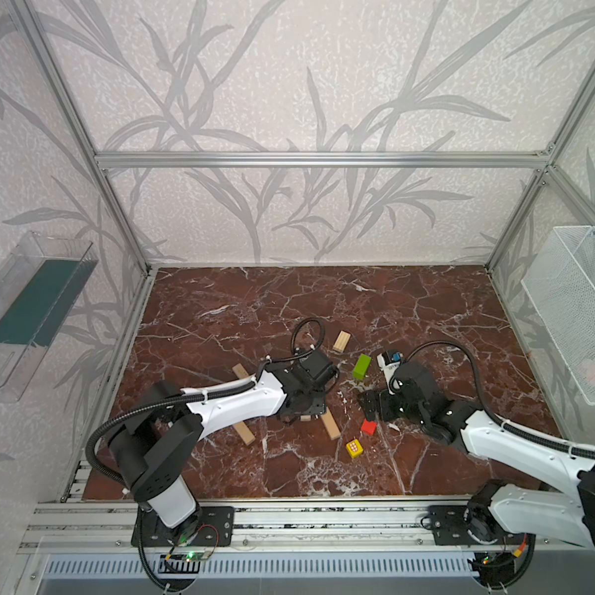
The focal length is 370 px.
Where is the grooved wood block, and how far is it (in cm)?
(343, 337), 104.1 cm
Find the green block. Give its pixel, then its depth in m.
(361, 365), 0.979 m
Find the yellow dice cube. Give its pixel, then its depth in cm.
(354, 448), 83.9 cm
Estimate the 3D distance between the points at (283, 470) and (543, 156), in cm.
102.7
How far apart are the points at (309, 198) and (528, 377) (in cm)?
78.7
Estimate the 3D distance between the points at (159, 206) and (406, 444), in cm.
94.7
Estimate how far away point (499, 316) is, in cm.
111.1
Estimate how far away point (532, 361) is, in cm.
106.3
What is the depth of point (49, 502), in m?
0.819
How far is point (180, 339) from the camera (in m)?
1.054
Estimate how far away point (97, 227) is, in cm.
102.0
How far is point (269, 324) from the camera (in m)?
1.092
